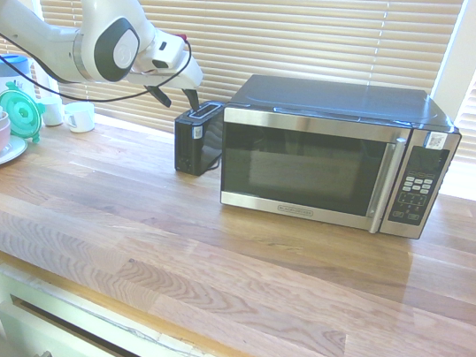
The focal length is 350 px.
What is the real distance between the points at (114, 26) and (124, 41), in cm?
2.7
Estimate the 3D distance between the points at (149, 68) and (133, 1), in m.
0.13
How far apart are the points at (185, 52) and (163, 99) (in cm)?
18.5
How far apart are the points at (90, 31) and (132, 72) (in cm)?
21.2
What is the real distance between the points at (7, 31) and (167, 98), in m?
0.39
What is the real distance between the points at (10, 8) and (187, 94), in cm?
37.1
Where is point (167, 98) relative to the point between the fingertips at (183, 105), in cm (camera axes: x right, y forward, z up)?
-4.0, 0.4, 1.9
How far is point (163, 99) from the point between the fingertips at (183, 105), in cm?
5.2
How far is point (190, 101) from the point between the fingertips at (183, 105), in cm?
6.1
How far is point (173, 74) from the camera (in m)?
0.72
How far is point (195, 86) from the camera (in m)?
0.73
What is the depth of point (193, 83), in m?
0.72
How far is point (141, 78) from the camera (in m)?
0.78
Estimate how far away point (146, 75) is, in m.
0.76
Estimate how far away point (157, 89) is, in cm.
83.2
